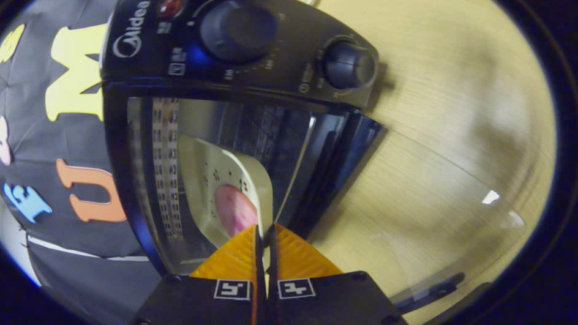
Question: Would the plate located at (261, 183) be farther from the viewpoint than the surface at (382, 261)?
Answer: No

Question: Who's closer to the camera, the surface at (219, 70) or the surface at (411, 155)?
Answer: The surface at (219, 70)

Question: Looking at this photo, is the surface at (367, 26) farther from the camera than the surface at (394, 257)?
Answer: No

Question: Given the surface at (251, 74) and the surface at (229, 246), return the one closer to the camera.
Answer: The surface at (251, 74)

